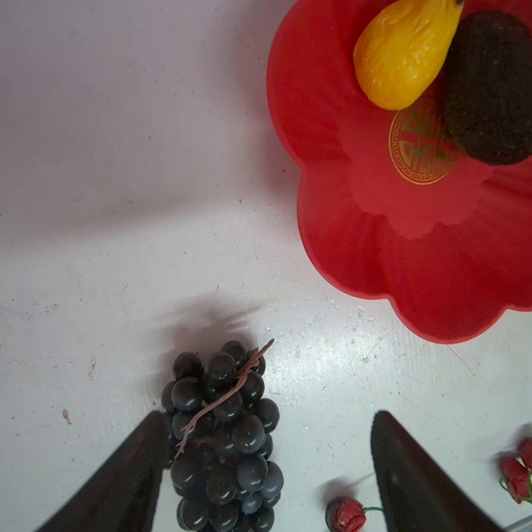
If you were aiming the camera, would you swing it right or left to put the avocado dead centre?
A: right B: left
Answer: A
After spinning the image half a turn, is the avocado on the right-hand side?
A: no B: yes
Answer: A
